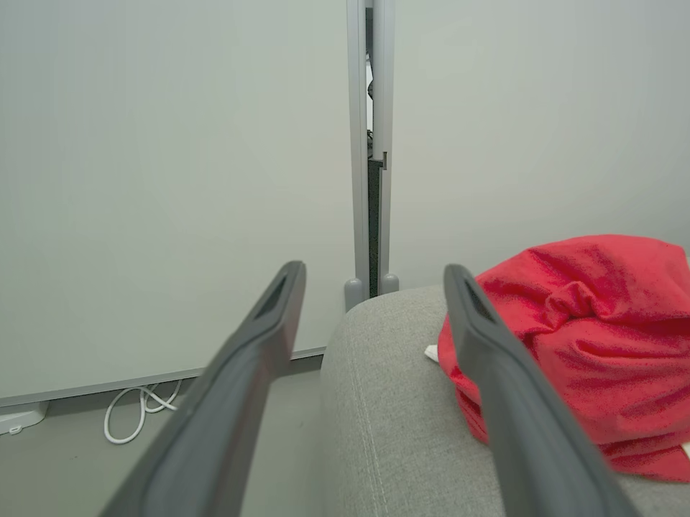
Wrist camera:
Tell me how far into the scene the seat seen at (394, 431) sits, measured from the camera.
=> 279 millimetres from the camera.
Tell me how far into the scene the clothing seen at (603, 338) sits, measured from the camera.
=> 182 millimetres from the camera.
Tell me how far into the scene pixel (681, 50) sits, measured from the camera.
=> 644 millimetres from the camera.
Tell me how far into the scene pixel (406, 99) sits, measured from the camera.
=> 620 millimetres from the camera.
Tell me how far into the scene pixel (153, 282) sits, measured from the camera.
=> 679 millimetres from the camera.
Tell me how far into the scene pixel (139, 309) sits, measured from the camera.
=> 696 millimetres from the camera.
